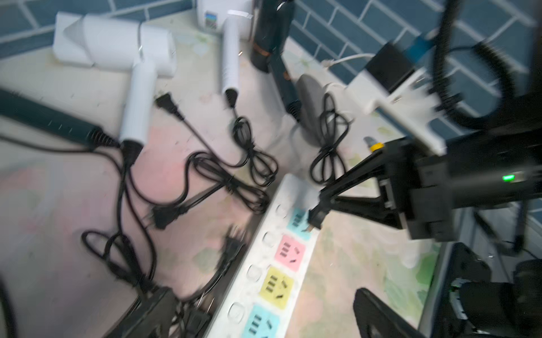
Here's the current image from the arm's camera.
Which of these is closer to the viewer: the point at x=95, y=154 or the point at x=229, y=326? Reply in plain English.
The point at x=229, y=326 sits closer.
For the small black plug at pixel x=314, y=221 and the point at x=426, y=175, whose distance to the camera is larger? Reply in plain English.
The small black plug at pixel x=314, y=221, I'd say.
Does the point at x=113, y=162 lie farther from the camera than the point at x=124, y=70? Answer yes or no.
No.
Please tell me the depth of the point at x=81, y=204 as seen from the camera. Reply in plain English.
The point at x=81, y=204 sits about 23.0 centimeters away.
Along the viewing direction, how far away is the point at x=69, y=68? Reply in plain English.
Roughly 29.2 centimeters from the viewpoint.
